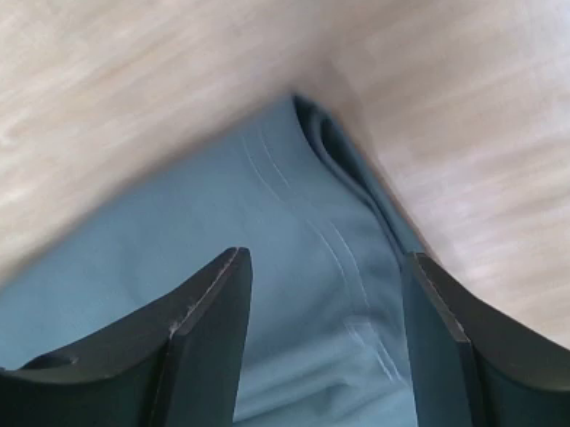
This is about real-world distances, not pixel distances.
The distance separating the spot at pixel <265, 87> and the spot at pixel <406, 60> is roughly 4.5 cm.
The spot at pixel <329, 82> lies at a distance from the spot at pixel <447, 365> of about 10.4 cm.
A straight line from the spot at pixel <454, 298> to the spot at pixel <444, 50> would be 8.2 cm long.
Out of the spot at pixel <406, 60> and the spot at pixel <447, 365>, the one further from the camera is the spot at pixel <406, 60>.
